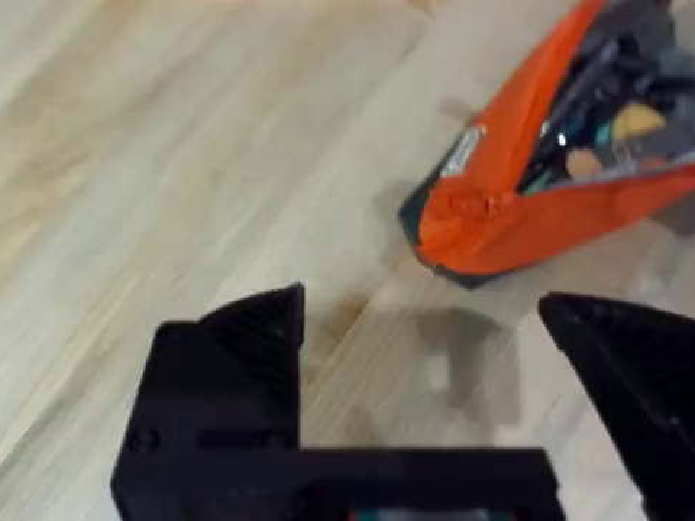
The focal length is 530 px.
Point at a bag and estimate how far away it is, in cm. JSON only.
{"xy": [526, 203], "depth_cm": 29.6}
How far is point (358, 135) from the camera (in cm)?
39.6
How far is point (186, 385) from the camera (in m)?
0.140
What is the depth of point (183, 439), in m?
0.125
